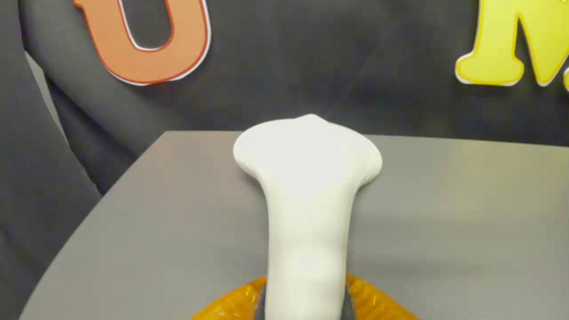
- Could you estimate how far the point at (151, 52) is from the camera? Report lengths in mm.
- around 413 millimeters
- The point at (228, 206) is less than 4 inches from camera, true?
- nope
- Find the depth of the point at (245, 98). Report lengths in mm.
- around 444 millimeters
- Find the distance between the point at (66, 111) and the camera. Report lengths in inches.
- around 19.5 inches
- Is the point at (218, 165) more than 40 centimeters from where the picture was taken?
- nope
